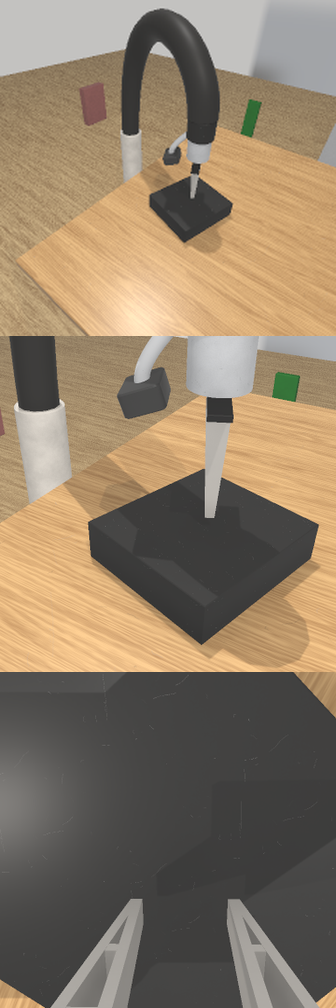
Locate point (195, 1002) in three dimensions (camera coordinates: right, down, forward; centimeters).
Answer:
(1.2, 7.1, 15.2)

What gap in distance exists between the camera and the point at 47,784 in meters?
0.123

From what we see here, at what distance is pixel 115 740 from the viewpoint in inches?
4.63

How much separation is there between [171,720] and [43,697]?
4.2 centimetres

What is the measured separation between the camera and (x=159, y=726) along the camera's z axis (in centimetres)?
11.6

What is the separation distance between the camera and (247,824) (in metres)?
0.126

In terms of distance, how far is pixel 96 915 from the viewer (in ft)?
0.457

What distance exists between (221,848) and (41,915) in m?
0.076

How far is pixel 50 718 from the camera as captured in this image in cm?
11.6

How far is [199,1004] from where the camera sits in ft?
0.501

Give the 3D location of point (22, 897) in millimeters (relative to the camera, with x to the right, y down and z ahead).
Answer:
(-57, 22, 137)

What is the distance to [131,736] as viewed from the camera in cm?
11.7

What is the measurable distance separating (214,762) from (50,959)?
0.104 meters

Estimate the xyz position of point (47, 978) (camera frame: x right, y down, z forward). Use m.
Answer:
(-0.051, 0.059, 0.149)

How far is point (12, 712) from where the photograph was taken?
0.116 m
